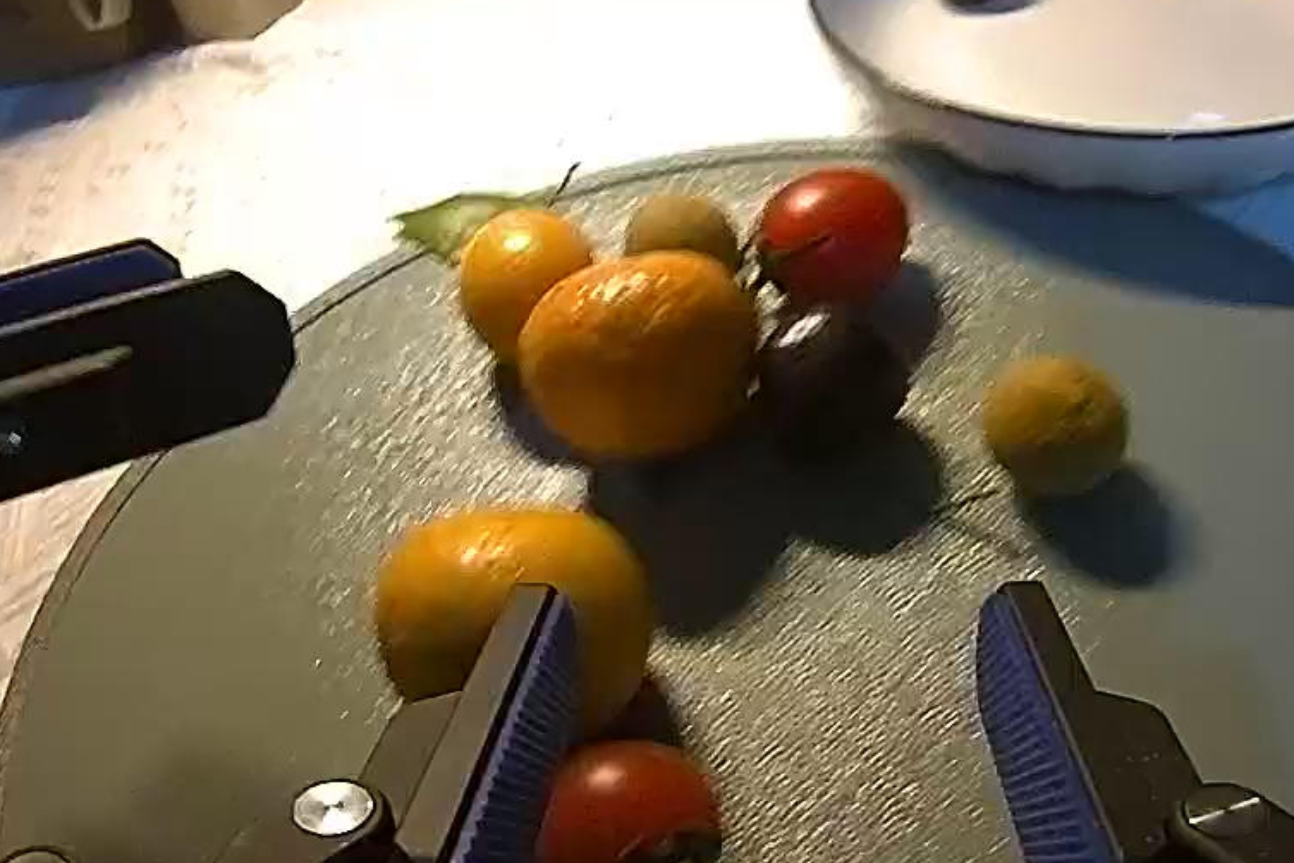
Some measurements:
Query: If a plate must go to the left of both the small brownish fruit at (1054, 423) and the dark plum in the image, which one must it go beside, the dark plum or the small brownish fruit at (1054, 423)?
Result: the dark plum
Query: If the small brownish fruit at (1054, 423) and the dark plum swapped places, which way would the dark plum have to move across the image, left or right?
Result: right
